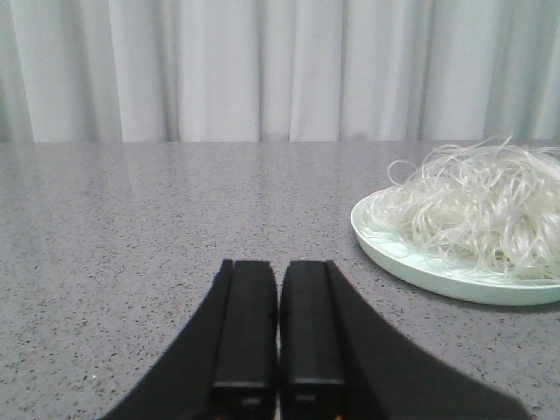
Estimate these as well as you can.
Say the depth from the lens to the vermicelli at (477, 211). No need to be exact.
31 centimeters
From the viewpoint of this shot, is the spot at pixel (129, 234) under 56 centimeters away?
yes
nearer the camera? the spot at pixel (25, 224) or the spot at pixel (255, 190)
the spot at pixel (25, 224)
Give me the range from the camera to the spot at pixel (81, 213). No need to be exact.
43 centimeters
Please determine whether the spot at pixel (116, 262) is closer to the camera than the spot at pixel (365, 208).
yes
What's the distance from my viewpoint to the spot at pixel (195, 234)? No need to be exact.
38 centimeters
